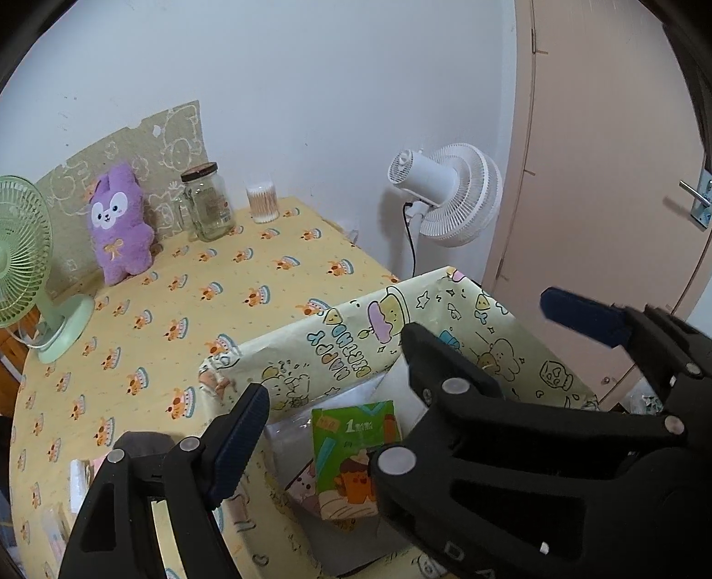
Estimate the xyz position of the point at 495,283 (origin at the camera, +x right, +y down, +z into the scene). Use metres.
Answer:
(0.664, -0.038, 1.232)

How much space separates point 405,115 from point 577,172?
0.61 metres

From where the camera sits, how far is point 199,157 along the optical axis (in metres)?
0.48

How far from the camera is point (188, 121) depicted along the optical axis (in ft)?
1.38

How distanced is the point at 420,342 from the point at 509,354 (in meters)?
0.11

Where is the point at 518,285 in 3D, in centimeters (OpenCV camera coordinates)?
(72.6, -2.9, 111.6)

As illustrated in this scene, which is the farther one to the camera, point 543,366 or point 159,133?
point 159,133

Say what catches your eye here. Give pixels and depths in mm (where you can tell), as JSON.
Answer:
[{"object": "purple plush", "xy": [121, 226], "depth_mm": 368}, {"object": "door", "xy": [606, 175]}, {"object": "glass jar", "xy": [208, 203]}, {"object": "yellow tablecloth", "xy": [194, 285], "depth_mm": 373}, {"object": "green desk fan", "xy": [15, 253]}, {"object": "white standing fan", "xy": [451, 194], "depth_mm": 631}]

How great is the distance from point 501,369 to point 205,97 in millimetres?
647

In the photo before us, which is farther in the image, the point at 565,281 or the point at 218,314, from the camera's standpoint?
the point at 565,281

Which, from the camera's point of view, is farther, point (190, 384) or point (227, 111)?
point (227, 111)

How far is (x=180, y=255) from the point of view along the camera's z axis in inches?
17.83

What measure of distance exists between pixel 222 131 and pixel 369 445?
0.61 m

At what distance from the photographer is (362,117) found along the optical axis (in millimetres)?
619

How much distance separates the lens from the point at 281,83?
0.47 meters

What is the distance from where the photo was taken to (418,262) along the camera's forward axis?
103.9 cm

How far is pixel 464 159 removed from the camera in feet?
2.02

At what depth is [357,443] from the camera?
0.14 metres
